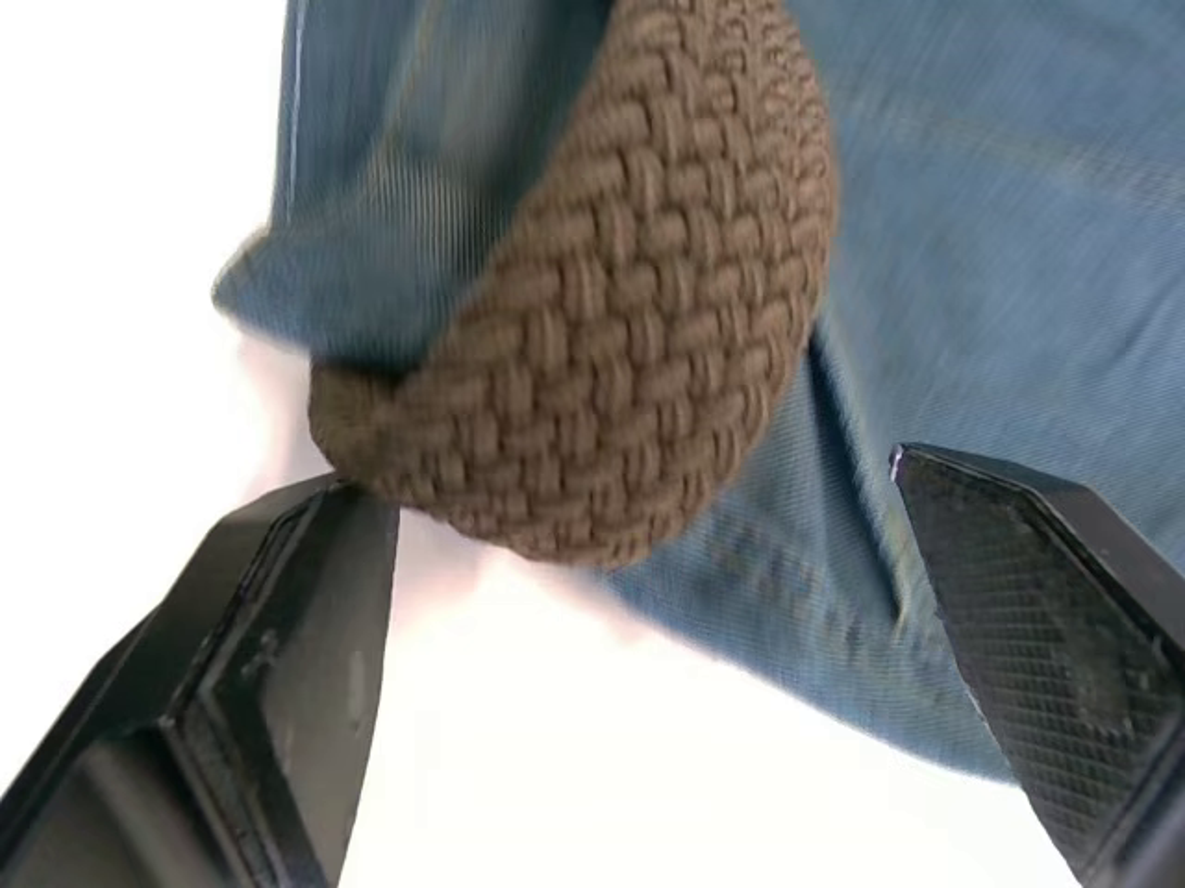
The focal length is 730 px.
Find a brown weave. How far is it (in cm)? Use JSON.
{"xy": [606, 380], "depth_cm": 6.9}
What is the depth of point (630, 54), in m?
0.075
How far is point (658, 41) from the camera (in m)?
0.075
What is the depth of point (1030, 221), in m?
0.164
